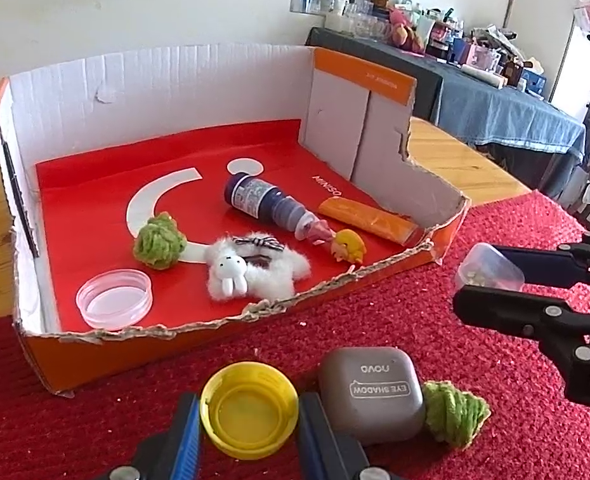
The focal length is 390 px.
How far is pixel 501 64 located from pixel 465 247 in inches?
62.77

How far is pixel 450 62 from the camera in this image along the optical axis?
138.9 centimetres

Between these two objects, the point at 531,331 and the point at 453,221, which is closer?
the point at 531,331

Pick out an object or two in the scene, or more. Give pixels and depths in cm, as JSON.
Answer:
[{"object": "green yarn ball", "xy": [453, 414], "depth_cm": 15.2}, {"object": "grey eye-shadow case", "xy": [372, 396], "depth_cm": 16.2}, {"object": "yellow bottle cap", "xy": [249, 420], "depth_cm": 11.2}, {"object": "open cardboard box", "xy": [134, 345], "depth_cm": 14.8}]

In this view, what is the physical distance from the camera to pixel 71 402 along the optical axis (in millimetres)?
148

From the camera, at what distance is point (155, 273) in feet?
0.724

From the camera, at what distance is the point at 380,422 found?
153 millimetres

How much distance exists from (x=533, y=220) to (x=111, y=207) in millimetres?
440

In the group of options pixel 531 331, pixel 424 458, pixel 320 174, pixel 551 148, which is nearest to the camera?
pixel 531 331

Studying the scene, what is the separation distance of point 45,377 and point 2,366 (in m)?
0.043

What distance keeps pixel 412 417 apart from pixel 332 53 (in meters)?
0.309

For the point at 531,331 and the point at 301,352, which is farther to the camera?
the point at 301,352

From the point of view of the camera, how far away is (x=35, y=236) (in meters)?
0.233

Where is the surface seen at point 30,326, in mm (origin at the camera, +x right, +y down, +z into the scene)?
(-111, 33, 133)

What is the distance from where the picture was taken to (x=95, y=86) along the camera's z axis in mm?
267

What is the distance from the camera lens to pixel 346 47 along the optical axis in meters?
1.223

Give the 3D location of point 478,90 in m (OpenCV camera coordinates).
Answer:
(0.545, -0.459, 1.009)

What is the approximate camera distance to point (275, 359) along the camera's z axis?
0.191 meters
